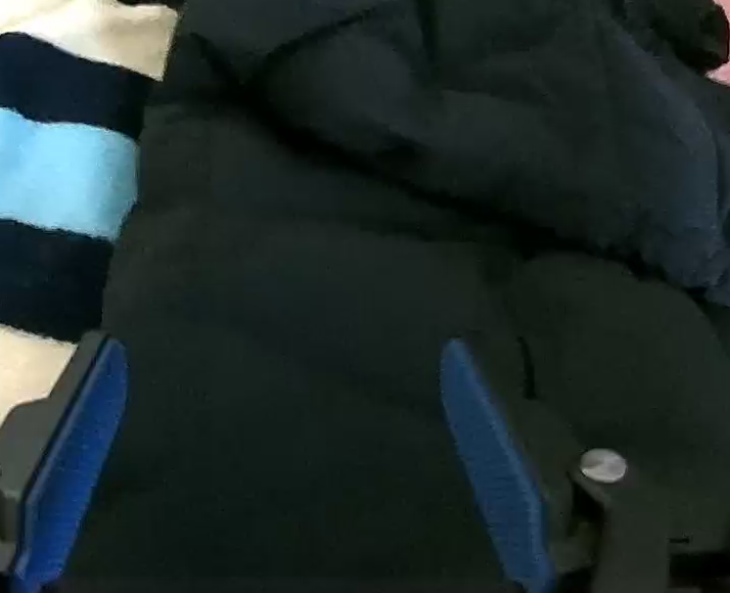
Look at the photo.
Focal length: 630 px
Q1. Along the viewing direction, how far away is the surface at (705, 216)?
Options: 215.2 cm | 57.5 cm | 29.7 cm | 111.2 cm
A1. 29.7 cm

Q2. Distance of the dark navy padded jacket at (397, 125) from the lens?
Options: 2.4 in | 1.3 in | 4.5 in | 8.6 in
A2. 8.6 in

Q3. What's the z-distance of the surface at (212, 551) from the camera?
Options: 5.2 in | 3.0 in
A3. 5.2 in

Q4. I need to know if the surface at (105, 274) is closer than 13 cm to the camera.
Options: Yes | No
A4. No

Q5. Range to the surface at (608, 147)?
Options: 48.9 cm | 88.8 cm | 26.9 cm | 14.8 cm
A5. 26.9 cm

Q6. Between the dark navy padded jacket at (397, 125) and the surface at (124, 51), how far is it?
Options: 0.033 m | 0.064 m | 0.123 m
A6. 0.123 m

